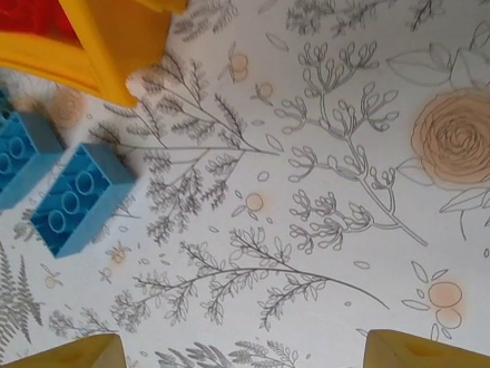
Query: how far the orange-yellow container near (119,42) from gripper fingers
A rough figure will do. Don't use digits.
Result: Sixteen centimetres.
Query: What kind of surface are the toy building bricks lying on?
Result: They are lying on a white surface printed with flowers and leafy branches.
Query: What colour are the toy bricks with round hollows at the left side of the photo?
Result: Blue
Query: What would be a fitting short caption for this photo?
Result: Toy bricks on a floral-patterned surface
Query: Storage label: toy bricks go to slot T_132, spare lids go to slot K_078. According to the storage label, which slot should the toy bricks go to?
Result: The toy bricks should go to slot T_132.
